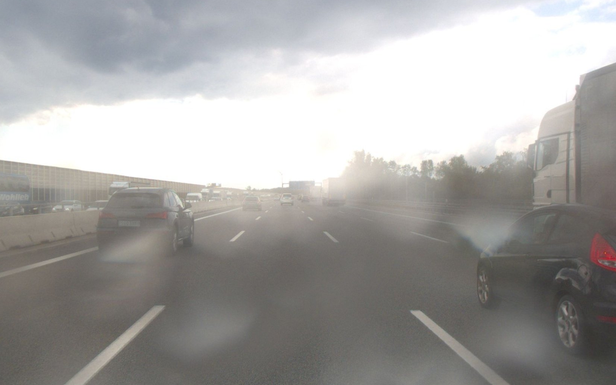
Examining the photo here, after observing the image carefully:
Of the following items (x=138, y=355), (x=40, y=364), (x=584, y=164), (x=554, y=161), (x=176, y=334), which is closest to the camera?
(x=40, y=364)

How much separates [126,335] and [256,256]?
8.39 metres

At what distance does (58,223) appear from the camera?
62.6 feet

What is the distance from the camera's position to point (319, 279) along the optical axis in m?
11.1

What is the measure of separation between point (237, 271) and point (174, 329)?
5.19m

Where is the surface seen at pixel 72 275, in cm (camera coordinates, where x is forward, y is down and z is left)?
(1172, 154, 459)

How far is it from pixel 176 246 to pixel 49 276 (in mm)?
4824

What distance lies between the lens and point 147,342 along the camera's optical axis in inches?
246

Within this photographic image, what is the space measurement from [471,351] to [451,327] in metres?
1.06

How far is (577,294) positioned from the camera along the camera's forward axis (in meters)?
6.07

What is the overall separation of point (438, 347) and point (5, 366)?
411cm

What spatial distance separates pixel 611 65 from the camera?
483 inches

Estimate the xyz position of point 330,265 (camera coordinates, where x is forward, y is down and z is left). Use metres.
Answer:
(13.13, 1.51, -0.49)

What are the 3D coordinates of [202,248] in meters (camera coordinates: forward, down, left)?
(17.20, 1.51, 3.01)

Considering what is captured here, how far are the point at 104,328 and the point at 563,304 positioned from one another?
16.4 feet

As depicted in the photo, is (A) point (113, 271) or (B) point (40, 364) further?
(A) point (113, 271)

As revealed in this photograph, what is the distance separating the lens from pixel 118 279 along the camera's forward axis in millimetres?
10813

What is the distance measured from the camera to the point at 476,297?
917cm

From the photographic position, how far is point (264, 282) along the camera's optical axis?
10.4m

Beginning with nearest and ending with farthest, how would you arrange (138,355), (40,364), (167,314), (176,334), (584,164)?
(40,364) < (138,355) < (176,334) < (167,314) < (584,164)

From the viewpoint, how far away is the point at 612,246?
5556 mm

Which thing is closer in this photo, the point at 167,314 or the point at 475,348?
the point at 475,348
